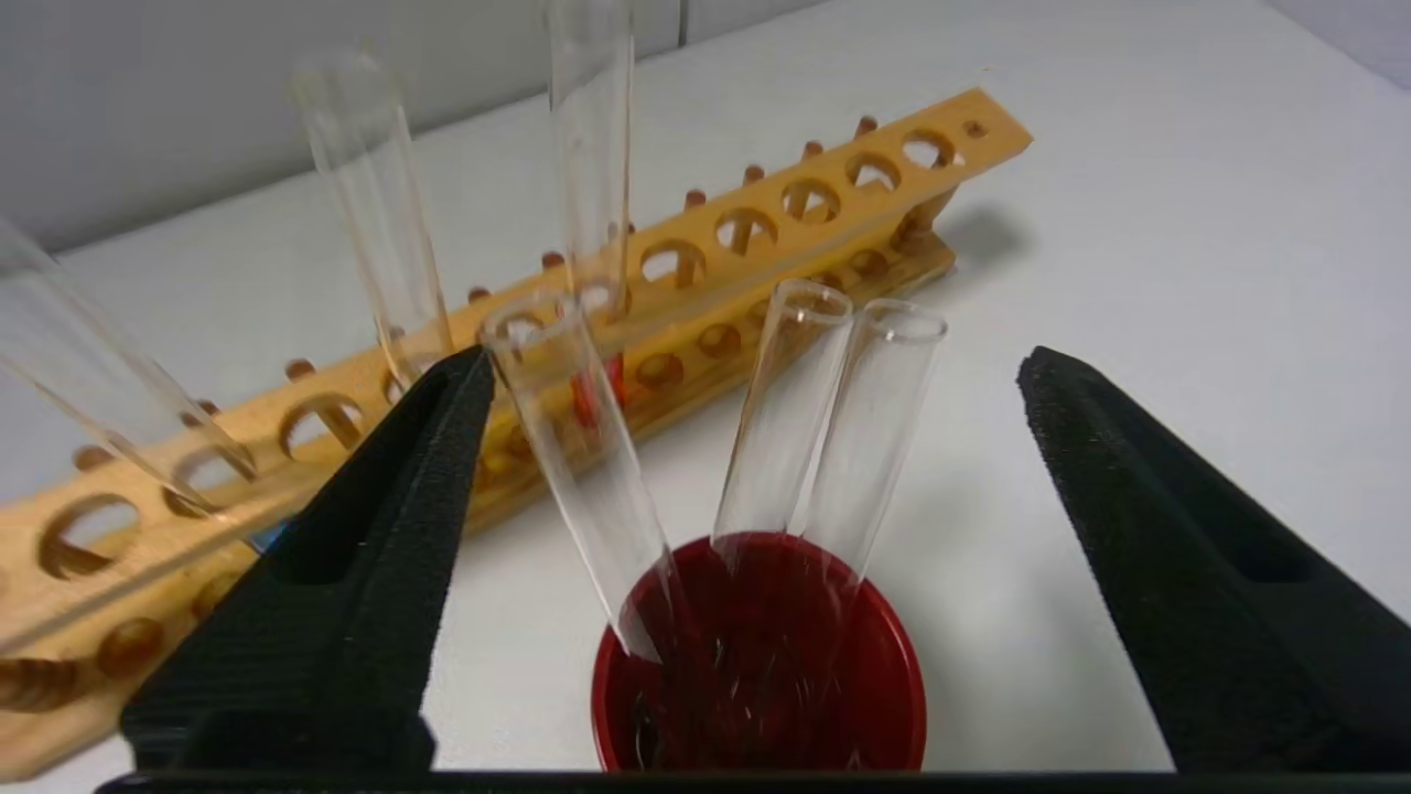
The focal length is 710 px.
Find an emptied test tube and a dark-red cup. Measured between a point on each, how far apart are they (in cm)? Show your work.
Emptied test tube: at (71, 354), depth ≈ 12.8 cm
Dark-red cup: at (874, 720), depth ≈ 18.4 cm
Difference across the image ≈ 18.4 cm
Depth difference = 18.4 − 12.8 = 5.6 cm
Straight-line distance = √(difference across the image² + depth difference²) = √(18.4² + 5.6²) = 19.2 cm
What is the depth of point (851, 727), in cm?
19.0
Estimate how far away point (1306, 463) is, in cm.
32.2
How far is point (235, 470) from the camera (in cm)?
18.3
